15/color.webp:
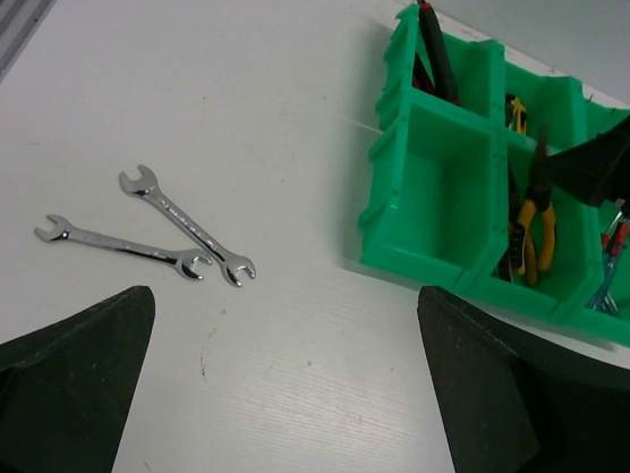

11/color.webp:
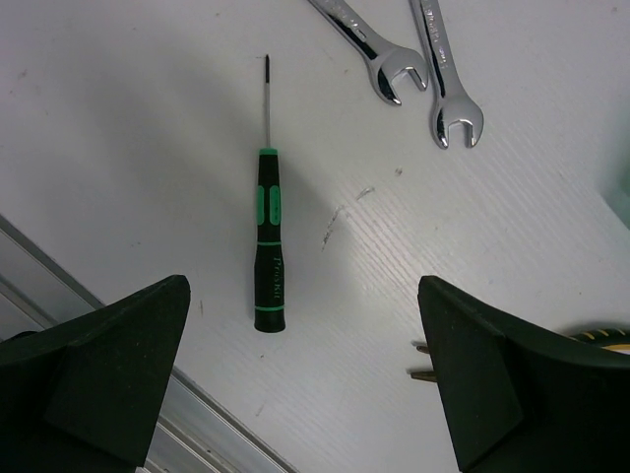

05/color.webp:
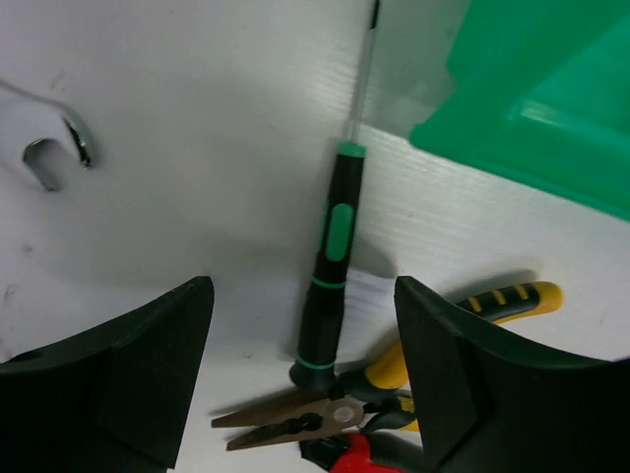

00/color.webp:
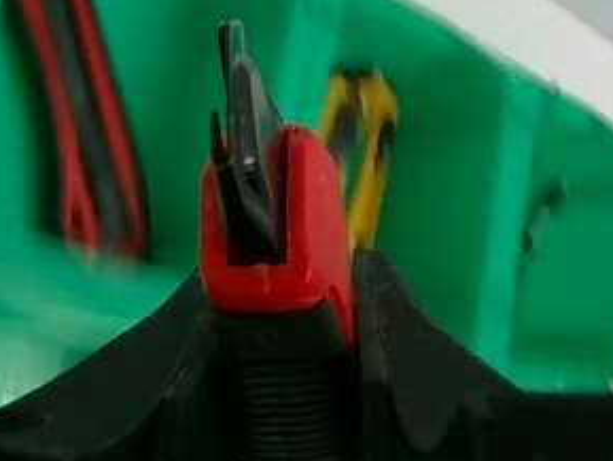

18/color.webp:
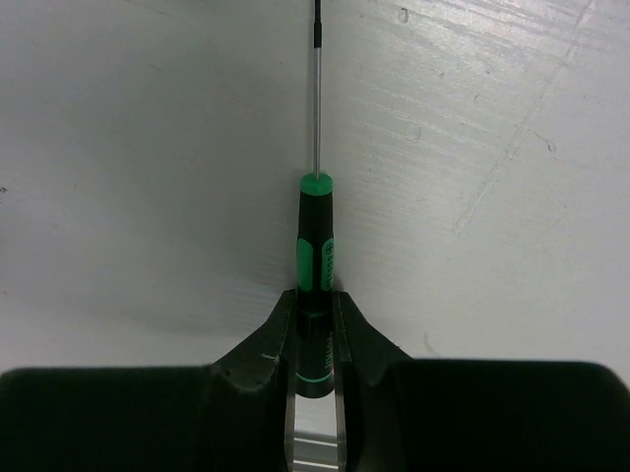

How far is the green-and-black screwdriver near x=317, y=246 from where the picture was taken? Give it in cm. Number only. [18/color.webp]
12.4
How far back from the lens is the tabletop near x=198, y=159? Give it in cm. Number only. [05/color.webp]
12.9
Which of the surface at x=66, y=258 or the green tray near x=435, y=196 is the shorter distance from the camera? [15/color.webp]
surface at x=66, y=258
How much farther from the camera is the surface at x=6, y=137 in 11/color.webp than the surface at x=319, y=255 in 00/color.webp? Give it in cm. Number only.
9.0
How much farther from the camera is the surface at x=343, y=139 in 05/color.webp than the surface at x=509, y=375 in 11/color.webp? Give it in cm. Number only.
5.0
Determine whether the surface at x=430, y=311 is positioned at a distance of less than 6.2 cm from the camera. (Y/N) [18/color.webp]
N
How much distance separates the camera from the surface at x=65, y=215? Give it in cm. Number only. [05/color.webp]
13.3
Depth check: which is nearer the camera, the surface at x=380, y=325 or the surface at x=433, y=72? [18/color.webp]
surface at x=433, y=72
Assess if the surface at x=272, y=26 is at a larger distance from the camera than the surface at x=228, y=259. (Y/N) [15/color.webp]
Y
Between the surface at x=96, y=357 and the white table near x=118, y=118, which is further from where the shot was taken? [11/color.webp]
white table near x=118, y=118
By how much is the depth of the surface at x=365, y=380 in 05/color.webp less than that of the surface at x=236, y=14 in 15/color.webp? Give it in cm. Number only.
36.7
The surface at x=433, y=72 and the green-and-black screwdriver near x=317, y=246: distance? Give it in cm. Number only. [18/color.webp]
6.0
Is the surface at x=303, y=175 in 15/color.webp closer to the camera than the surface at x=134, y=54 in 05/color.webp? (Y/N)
N
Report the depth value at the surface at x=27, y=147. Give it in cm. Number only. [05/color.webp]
12.1
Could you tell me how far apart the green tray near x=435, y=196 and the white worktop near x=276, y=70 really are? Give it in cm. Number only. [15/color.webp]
23.6
